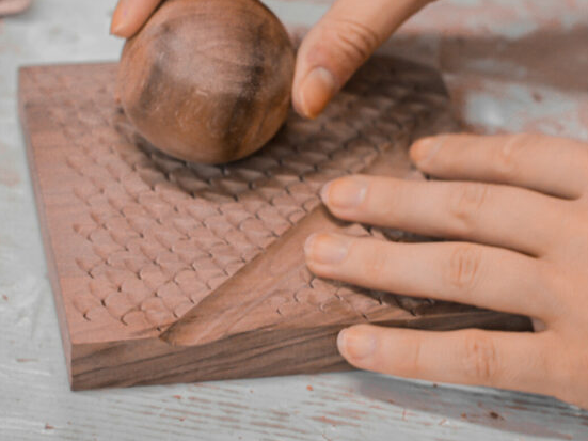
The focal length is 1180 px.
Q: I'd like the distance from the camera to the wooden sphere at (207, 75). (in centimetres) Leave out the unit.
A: 38.6
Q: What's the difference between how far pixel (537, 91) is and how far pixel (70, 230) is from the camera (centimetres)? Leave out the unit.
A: 10.2
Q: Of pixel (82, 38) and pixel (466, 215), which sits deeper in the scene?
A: pixel (82, 38)
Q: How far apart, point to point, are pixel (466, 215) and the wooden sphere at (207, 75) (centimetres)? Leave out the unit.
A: 9.7
